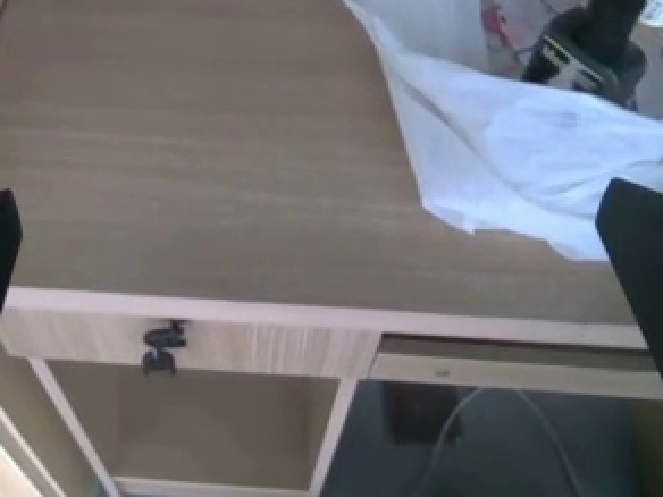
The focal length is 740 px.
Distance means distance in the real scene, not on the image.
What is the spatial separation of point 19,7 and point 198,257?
0.283m

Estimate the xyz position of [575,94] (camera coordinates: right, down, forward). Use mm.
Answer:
(132, -85, 436)

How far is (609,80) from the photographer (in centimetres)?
47.2

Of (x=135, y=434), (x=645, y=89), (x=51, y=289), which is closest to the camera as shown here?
(x=51, y=289)

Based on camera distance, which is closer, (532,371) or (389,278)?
(389,278)

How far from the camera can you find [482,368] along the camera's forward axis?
1.906 feet

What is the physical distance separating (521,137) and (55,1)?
38.7 cm

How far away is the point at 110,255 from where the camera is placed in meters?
0.469

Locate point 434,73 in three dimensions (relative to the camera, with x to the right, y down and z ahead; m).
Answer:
(0.062, -0.108, 0.478)

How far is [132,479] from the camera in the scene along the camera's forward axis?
3.167 ft

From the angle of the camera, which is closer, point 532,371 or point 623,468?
point 532,371

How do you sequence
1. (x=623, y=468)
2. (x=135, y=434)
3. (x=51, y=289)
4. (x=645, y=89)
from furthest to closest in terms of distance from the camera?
(x=623, y=468), (x=135, y=434), (x=645, y=89), (x=51, y=289)

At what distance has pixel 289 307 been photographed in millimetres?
466

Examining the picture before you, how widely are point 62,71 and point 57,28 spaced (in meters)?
0.051

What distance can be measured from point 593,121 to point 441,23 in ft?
0.589

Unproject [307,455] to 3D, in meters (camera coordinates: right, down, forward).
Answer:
(-0.035, 0.274, 1.009)

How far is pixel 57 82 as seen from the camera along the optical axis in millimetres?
544

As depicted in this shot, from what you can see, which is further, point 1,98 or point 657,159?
point 1,98

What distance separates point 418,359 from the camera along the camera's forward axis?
565mm

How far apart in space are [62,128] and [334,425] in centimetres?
38.9

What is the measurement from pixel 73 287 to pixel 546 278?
0.969 ft

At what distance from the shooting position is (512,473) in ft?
3.736

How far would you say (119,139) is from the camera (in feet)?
1.710
